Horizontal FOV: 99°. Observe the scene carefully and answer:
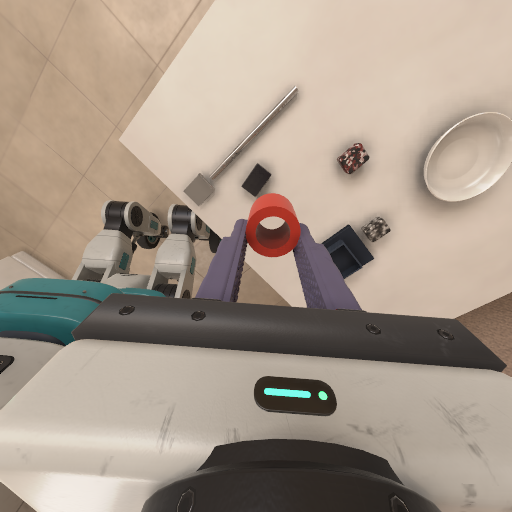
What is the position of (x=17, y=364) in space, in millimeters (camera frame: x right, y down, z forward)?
(-332, 151, 301)

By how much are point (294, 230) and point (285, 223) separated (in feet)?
0.126

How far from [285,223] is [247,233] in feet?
0.165

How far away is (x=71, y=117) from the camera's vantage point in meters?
1.077

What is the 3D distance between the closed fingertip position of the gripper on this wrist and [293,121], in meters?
0.223

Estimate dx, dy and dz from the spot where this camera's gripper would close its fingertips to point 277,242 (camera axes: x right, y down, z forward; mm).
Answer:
(5, 10, -17)

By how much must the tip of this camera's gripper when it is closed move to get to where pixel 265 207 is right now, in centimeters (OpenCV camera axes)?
(-0.7, -1.5, -4.3)

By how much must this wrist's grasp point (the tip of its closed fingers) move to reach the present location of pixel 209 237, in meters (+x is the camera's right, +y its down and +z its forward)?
(-0.257, -0.075, 0.925)

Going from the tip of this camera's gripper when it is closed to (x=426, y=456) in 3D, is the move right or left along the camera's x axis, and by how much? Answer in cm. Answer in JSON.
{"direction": "right", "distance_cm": 1.9}

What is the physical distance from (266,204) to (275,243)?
1.41 inches

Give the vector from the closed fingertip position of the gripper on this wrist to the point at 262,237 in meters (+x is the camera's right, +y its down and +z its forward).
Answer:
(-0.008, 0.005, -0.013)

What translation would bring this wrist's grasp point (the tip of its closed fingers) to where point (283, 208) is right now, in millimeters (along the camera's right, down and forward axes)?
(7, -14, -43)

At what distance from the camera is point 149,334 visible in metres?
0.064

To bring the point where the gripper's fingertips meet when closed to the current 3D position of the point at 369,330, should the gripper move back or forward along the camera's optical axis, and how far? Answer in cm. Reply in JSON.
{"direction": "back", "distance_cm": 13.5}

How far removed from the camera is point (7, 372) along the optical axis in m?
0.291

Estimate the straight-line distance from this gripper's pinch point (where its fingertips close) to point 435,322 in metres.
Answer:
0.146

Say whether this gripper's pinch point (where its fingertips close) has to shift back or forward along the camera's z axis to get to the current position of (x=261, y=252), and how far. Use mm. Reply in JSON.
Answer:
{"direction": "back", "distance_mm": 24}

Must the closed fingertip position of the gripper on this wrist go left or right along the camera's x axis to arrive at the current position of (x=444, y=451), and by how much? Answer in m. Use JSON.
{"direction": "right", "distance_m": 0.024}

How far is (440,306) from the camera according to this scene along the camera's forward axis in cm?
48.1

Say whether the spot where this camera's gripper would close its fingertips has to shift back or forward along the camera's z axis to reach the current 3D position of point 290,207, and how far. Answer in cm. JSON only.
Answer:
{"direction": "back", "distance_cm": 2.8}
